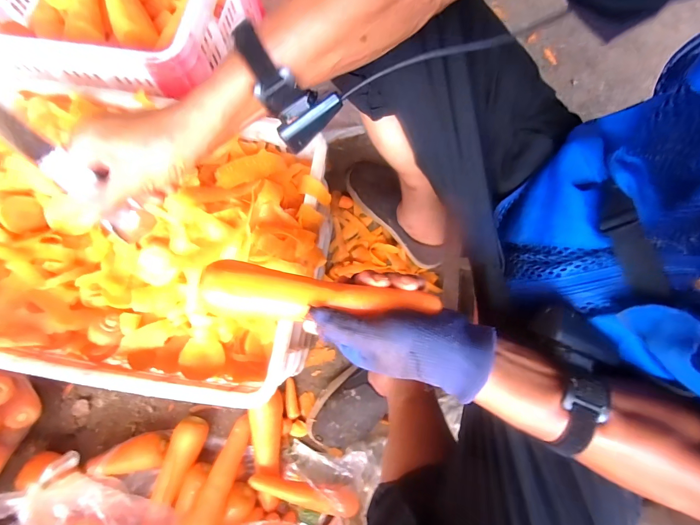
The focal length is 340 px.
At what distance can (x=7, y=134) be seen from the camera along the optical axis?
0.256 meters

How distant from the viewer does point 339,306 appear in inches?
11.59

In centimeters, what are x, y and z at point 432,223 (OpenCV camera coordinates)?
(13.9, -6.6, 57.5)

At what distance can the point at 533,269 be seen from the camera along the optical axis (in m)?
0.342

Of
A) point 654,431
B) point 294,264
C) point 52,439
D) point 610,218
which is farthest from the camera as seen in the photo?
point 52,439

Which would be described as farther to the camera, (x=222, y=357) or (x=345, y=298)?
(x=222, y=357)

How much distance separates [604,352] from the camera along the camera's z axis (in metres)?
0.291

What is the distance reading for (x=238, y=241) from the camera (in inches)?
15.65

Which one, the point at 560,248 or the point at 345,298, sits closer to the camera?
the point at 345,298

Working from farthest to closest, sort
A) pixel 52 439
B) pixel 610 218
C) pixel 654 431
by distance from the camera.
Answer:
pixel 52 439 → pixel 610 218 → pixel 654 431

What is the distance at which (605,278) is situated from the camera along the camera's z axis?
0.307m

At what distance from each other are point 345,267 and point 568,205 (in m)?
0.411

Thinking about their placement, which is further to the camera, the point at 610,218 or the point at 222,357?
the point at 222,357

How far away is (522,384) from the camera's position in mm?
268

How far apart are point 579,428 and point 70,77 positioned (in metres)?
0.734

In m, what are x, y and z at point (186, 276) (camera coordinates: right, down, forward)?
(-0.195, 0.016, 0.406)

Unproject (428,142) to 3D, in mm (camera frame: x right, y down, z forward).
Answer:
(91, -139, 397)

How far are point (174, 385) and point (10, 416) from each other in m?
0.359

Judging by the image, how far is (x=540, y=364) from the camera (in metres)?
0.285

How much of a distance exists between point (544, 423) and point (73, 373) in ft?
1.534

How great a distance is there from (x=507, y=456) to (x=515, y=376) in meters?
0.104

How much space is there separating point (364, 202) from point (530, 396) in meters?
0.490

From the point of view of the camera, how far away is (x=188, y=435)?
22.72 inches
